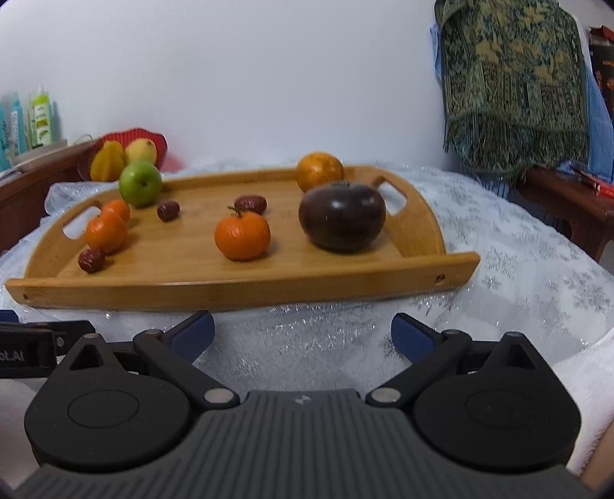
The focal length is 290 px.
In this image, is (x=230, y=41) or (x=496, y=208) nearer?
(x=496, y=208)

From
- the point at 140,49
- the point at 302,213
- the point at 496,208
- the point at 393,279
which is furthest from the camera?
the point at 140,49

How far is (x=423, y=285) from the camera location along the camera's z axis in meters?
0.169

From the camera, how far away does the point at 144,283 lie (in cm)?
15.1

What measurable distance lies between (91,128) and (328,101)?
2.223 feet

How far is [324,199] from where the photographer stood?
196 mm

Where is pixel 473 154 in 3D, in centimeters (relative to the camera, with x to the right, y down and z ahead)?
(37.5, -20.0, 53.0)

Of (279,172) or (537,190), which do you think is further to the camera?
(537,190)

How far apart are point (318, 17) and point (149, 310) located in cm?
71.5

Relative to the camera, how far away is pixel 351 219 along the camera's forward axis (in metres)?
0.189

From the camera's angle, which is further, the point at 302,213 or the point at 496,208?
the point at 496,208

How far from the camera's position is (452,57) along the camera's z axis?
54.3cm

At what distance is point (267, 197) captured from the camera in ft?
1.068

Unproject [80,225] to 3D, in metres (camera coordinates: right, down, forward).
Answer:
(-0.270, -0.024, 0.268)

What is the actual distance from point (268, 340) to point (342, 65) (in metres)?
0.673

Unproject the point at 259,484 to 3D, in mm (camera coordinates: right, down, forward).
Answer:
(-7, 38, 33)

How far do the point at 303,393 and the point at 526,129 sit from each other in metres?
0.815

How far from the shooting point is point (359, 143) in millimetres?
691

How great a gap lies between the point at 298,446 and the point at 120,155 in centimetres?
59.1

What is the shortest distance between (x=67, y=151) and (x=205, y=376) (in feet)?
2.263

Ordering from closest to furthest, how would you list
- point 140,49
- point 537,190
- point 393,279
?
point 393,279 → point 537,190 → point 140,49

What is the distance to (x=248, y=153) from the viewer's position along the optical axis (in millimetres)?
691

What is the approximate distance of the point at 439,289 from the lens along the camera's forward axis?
173 millimetres
